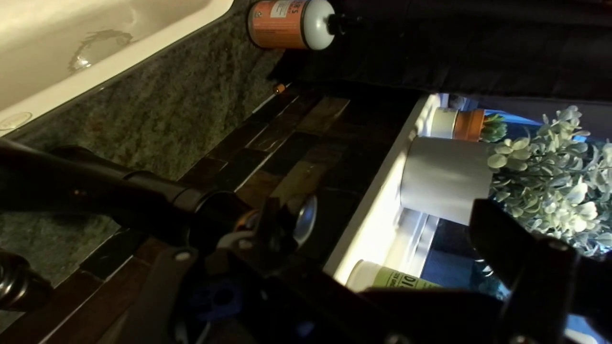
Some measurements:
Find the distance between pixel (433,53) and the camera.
47 cm
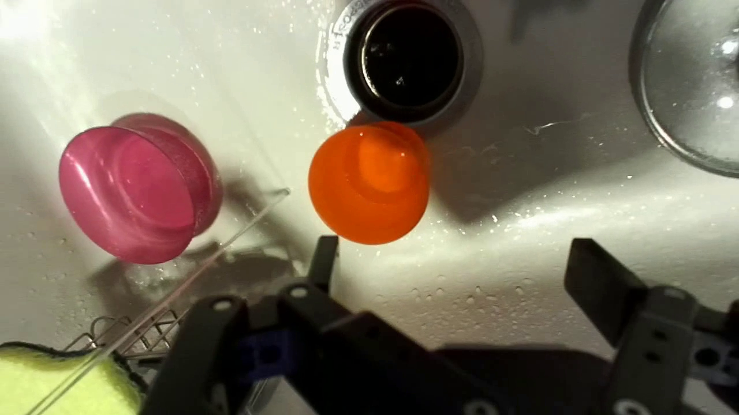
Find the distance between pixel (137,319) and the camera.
43 cm
